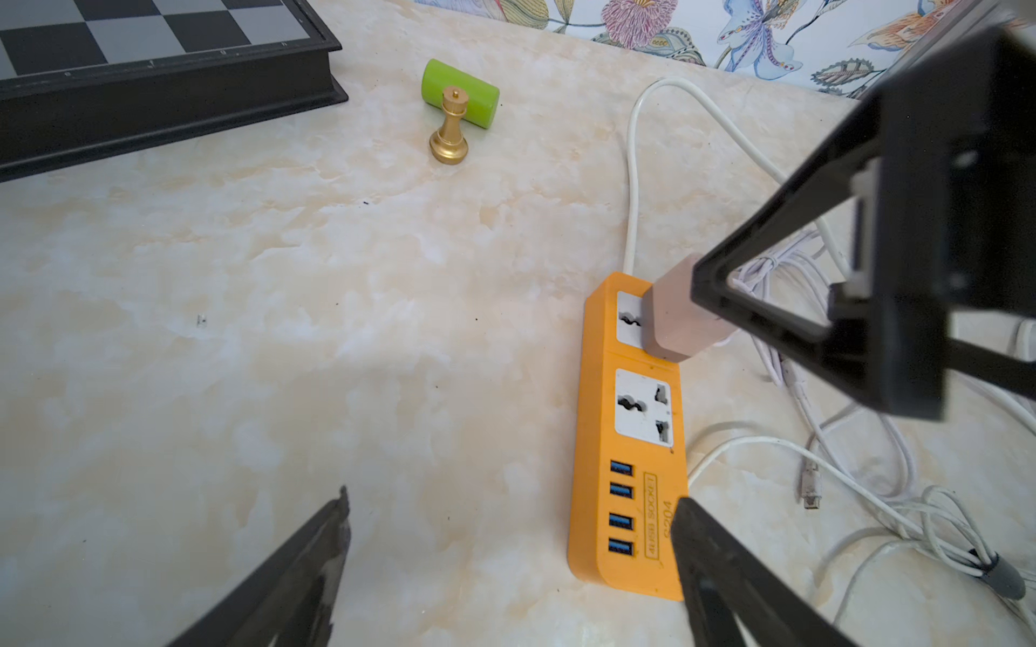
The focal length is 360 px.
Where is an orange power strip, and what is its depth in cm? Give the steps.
Pixel: (631, 461)
Edges: (577, 433), (683, 437)
Size in pixels = √((683 - 577)² + (437 - 433)²) = 106 px
Actual size ≈ 5.4 cm
Depth = focal length × actual size / size in pixels = 360 × 5.4 / 106 = 18.3 cm
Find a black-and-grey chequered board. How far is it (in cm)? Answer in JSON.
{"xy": [138, 39], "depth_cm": 20.7}
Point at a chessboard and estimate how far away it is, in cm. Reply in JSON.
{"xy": [120, 75], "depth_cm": 19.5}
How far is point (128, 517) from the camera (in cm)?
14.7
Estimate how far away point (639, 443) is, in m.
0.181
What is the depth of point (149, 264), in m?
0.191
